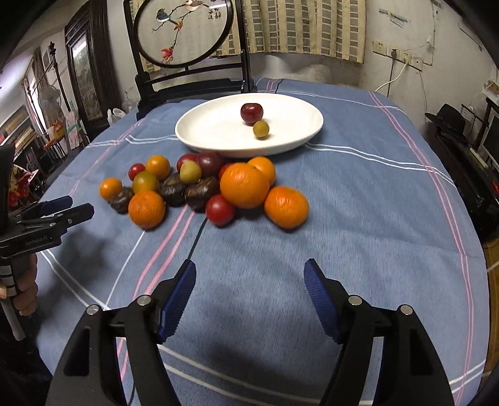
Tell me which of the white plate and the dark red fruit @ (220, 212) sits nearer to the lens.

The dark red fruit.

Could you tell me the width of the dark red fruit @ (220, 212)? (Unit: cm) No need to be exact.

Around 3 centimetres.

